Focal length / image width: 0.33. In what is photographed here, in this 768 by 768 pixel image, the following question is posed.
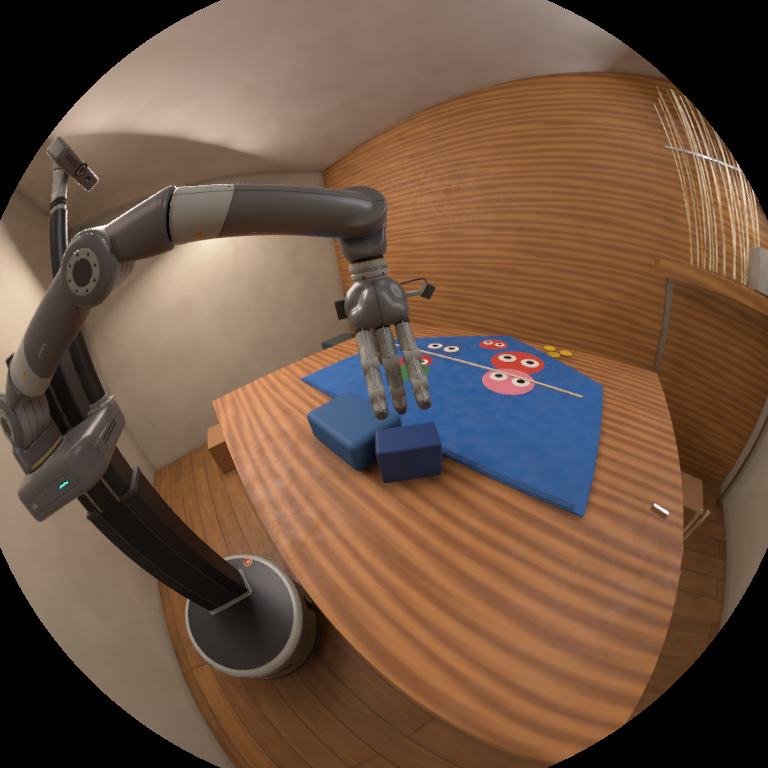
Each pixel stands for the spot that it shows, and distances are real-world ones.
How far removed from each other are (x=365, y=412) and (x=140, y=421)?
2.448 metres

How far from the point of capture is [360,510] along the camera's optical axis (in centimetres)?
52.8

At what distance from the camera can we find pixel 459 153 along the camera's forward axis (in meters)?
1.174

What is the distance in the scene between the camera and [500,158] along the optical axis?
1.019 metres

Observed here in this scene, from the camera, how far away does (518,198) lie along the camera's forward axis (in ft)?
3.629

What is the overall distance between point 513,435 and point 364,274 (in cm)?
58.8

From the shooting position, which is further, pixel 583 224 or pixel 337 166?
pixel 337 166

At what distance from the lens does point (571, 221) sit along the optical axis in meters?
0.948

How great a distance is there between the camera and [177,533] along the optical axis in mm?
476

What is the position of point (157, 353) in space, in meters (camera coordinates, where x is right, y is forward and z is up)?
(-2.058, 1.619, 0.277)

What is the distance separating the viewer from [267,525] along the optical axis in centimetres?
50.0

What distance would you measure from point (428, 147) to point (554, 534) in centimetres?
229.0

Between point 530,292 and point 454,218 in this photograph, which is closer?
point 530,292

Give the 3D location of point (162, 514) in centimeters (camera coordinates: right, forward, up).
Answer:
(-64.2, 45.6, -37.8)

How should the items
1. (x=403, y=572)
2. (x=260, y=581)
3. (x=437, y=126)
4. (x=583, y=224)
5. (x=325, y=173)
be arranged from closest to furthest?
(x=403, y=572), (x=260, y=581), (x=583, y=224), (x=437, y=126), (x=325, y=173)

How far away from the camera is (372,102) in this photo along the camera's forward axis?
961 millimetres

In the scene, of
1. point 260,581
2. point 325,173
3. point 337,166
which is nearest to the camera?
point 260,581

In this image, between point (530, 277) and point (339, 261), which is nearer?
point (530, 277)

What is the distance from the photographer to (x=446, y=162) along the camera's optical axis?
127.8cm

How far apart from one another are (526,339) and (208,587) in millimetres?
2174

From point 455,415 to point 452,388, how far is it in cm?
17.8

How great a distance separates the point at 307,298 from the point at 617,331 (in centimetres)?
279.2

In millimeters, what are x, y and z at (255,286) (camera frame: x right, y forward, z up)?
(-1274, 2143, 967)
